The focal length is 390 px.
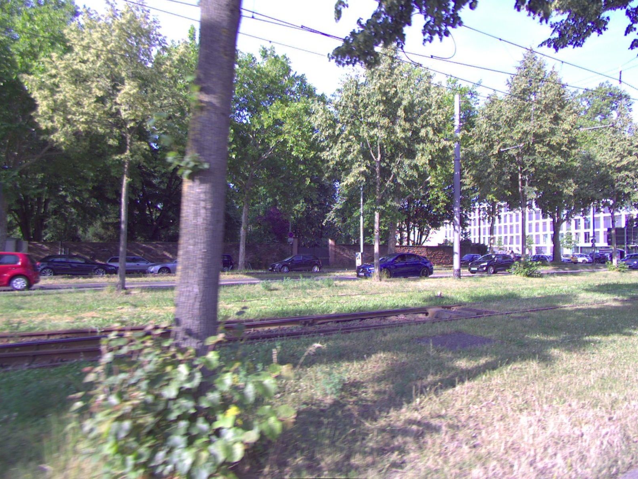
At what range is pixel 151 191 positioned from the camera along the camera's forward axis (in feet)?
122

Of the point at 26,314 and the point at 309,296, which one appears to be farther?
the point at 309,296

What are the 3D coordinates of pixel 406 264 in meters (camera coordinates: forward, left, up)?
(20.82, -4.65, -1.28)

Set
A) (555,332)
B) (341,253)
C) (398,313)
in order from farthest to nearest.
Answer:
(341,253) → (398,313) → (555,332)

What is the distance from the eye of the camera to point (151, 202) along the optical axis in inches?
1498

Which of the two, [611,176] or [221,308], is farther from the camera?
[611,176]

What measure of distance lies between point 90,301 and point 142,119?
9.12 metres

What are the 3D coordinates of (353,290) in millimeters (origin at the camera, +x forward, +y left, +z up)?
(12429, -1082, -1548)

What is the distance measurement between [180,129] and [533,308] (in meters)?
8.87

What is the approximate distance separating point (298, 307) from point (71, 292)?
708 cm

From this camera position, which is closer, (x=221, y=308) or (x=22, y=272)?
(x=221, y=308)

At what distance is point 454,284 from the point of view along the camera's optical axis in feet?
47.6

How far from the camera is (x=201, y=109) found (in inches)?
94.2

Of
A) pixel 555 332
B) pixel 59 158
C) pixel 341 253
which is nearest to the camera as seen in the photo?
pixel 555 332

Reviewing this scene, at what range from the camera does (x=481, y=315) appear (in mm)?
7930

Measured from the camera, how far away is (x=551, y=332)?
21.4 feet

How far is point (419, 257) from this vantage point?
21458 millimetres

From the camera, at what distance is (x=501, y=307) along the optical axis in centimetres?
910

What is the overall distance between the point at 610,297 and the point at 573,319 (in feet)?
14.2

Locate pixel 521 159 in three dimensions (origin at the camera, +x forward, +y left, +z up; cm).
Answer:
(2108, -1095, 417)

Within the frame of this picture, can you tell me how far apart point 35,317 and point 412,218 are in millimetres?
47820

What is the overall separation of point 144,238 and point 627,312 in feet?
118

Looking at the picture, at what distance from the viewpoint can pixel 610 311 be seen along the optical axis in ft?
29.1
